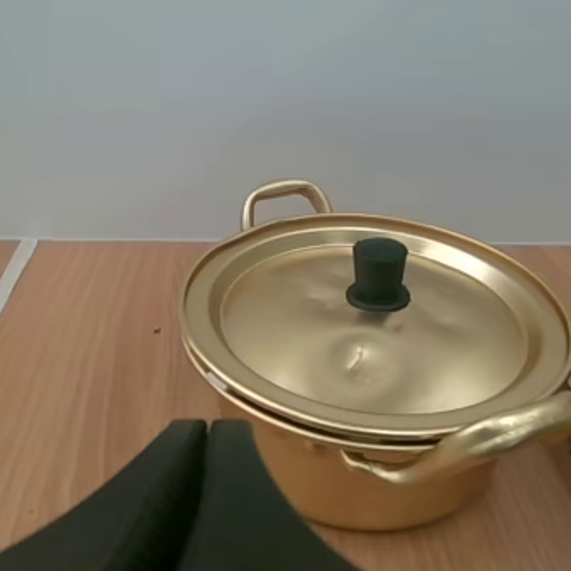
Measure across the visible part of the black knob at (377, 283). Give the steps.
Actual size ≈ 3.1 cm
Edges: (377, 238), (377, 310)
Size in pixels = 310 − 238 = 72 px
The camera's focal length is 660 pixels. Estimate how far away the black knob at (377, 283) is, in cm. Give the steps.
Depth = focal length × actual size / size in pixels = 660 × 3.1 / 72 = 28.4 cm
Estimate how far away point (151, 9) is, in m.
0.410
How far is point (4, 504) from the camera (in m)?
0.284
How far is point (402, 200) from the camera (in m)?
0.489
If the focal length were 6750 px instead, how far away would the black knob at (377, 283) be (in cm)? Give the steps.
Depth = focal length × actual size / size in pixels = 6750 × 3.1 / 72 = 290.6 cm
